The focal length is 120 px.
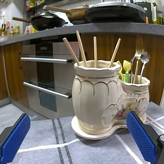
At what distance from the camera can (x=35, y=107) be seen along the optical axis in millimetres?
1021

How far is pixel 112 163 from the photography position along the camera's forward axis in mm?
172

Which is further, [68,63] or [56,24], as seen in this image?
[56,24]

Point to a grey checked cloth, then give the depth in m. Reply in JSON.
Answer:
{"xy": [88, 162], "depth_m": 0.177}

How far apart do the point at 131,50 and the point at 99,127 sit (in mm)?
395

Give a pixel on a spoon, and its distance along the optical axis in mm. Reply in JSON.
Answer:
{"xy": [145, 58], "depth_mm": 268}

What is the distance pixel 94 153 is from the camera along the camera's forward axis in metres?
0.197

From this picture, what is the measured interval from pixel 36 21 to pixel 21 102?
84.7 cm

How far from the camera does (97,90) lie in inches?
7.44

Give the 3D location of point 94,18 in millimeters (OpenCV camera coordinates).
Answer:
(60, -299, 506)

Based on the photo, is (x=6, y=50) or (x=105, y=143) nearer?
(x=105, y=143)

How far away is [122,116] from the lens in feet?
0.752

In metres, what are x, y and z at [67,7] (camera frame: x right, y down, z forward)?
(-0.162, -0.860, 1.192)

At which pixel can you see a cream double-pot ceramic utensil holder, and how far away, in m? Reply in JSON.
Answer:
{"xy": [98, 99], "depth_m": 0.191}

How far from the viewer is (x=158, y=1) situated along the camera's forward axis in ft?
1.201

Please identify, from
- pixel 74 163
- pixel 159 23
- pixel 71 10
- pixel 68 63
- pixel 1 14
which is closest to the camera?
pixel 74 163

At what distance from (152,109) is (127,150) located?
0.662ft

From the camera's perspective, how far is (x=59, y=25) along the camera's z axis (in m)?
1.119

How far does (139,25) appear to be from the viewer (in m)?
0.410

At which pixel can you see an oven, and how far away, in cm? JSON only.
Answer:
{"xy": [47, 72], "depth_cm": 80.3}

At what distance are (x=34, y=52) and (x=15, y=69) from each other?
39.9 centimetres
